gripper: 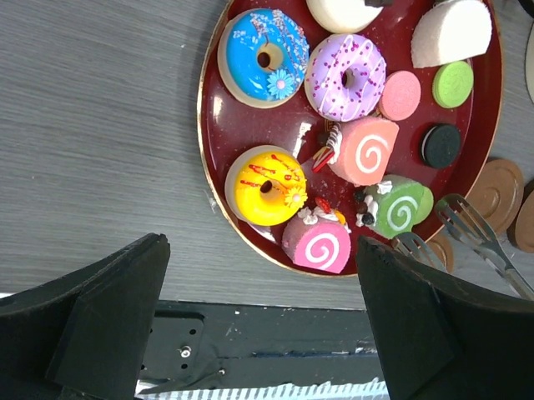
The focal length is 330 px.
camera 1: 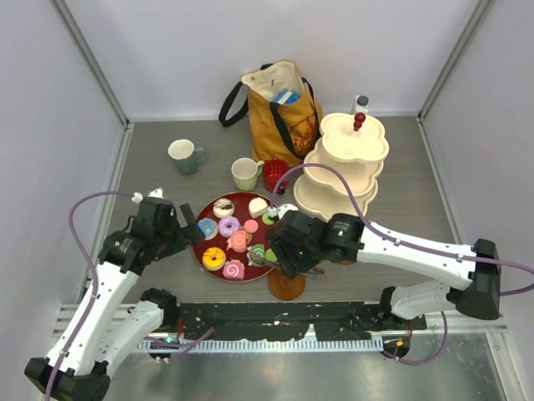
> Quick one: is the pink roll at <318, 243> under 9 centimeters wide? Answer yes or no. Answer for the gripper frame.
Yes.
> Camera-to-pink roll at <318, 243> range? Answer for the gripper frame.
Around 28.9 centimeters.
